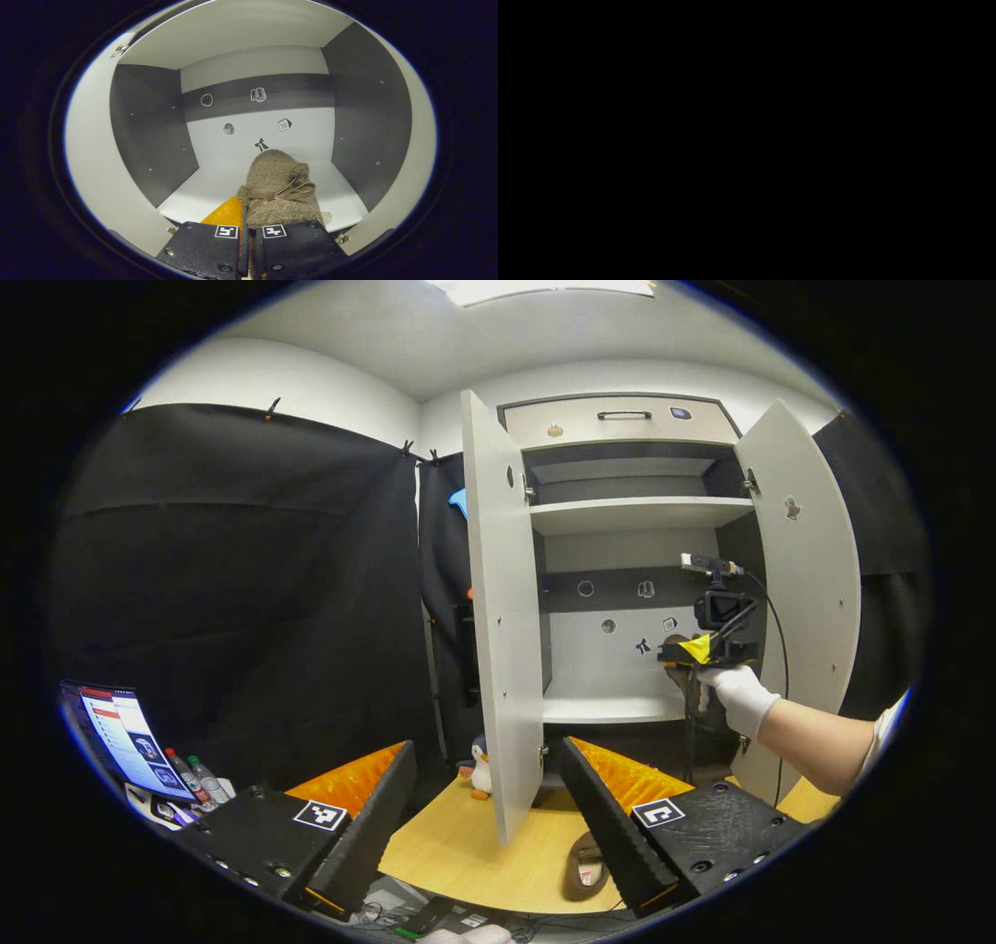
The estimated distance from the brown fuzzy shoe located at (278, 187) to the white shelf located at (195, 190) is 282 mm.
Depth-wise, pixel (221, 126) exceeds the brown fuzzy shoe located at (278, 187) by 250 mm.
distance from pixel (249, 135) to pixel (335, 217) is roughly 331 mm
The white shelf located at (195, 190) appears at a camera distance of 304 mm.
The distance between the camera and pixel (335, 217) comes out to 154 mm.
In the depth comparison of pixel (207, 192) and pixel (249, 135), the closer one is pixel (207, 192).
Relative to the camera, pixel (315, 63) sits at a depth of 246 mm.
